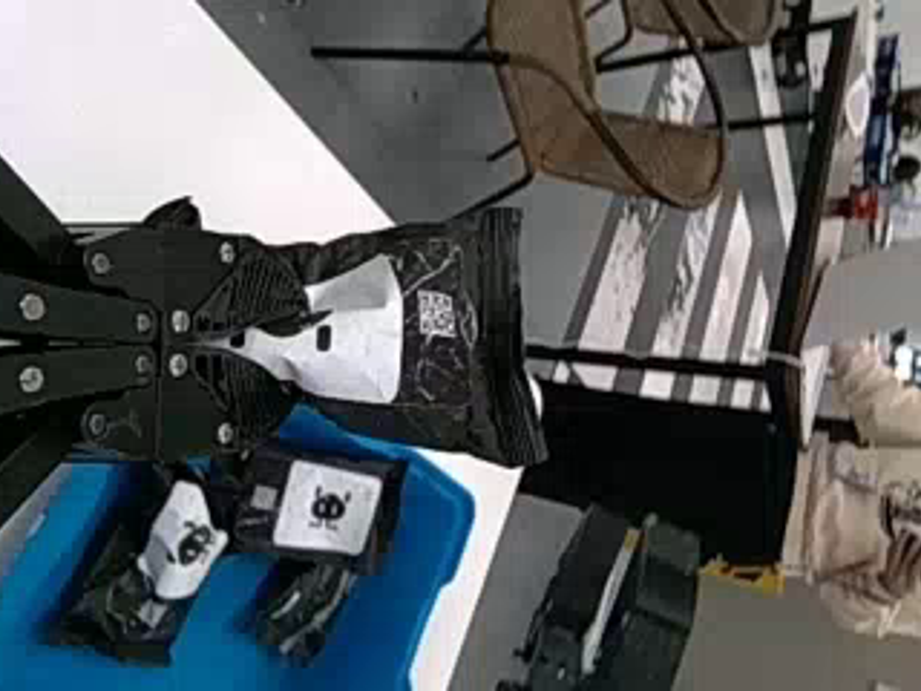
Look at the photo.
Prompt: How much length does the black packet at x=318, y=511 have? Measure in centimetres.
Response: It comes to about 11.3 centimetres.

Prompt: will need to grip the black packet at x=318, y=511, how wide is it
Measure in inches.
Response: 2.7 inches wide.

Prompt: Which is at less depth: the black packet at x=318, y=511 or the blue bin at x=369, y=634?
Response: The black packet, I think.

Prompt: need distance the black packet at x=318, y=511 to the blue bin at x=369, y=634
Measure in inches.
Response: I'd say 6.4 inches.

